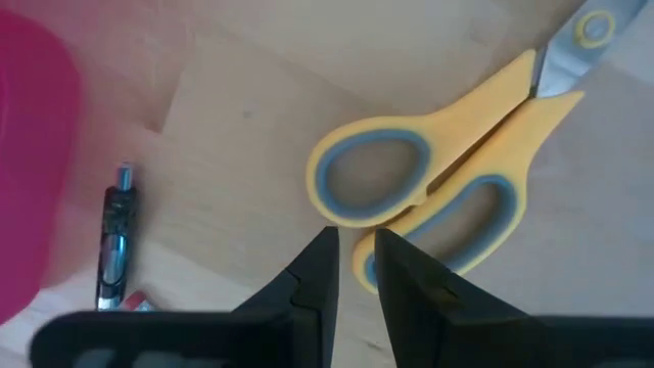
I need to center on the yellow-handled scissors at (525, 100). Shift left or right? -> Right, as far as I can tell.
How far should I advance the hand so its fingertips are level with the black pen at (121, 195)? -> 2.5cm.
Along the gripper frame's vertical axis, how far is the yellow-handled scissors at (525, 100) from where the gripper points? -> You'd move 4.3cm up.
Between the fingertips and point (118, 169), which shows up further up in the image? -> Point (118, 169) is further up in the image.
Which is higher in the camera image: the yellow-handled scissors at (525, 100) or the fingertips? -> In the camera image, the yellow-handled scissors at (525, 100) appears higher than the fingertips.
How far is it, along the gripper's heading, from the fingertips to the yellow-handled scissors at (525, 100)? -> 2.3cm from the fingertips.
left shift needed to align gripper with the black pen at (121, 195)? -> yes
